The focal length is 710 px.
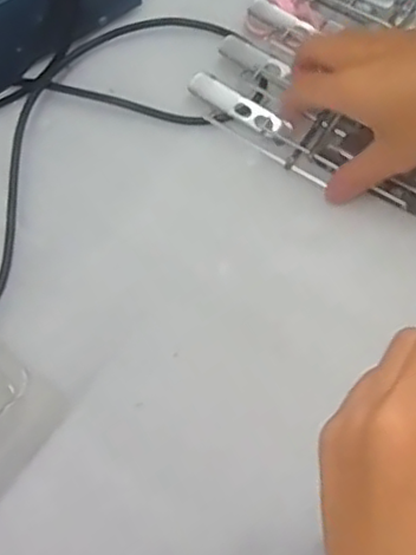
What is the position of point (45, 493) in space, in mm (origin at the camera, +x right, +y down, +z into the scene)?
(-86, 112, 392)

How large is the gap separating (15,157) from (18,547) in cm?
24.0

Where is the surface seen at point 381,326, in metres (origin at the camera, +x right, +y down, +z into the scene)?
(0.100, 0.027, 0.415)

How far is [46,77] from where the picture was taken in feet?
1.604

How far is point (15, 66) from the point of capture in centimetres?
49.4

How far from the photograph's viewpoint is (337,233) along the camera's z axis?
17.21 inches

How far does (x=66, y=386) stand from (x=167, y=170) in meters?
0.153

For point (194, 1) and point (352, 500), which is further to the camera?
point (194, 1)

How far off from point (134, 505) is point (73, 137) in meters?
0.238

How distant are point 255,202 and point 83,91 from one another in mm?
149

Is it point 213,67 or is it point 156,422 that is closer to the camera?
point 156,422

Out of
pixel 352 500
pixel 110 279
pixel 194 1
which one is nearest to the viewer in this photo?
pixel 352 500

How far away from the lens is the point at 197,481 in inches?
15.87

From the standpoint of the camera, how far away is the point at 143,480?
402 mm

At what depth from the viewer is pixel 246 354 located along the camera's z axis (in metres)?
0.424

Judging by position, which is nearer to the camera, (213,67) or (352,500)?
(352,500)

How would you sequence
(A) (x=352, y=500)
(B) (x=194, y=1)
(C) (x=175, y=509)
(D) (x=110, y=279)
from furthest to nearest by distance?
(B) (x=194, y=1)
(D) (x=110, y=279)
(C) (x=175, y=509)
(A) (x=352, y=500)

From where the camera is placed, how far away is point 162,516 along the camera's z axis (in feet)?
1.296

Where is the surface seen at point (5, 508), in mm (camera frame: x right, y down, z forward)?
(-105, 118, 387)

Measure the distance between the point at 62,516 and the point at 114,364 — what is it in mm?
85

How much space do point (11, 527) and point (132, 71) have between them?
0.984ft

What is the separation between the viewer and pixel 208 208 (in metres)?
0.458

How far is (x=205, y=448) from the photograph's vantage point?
41.0cm
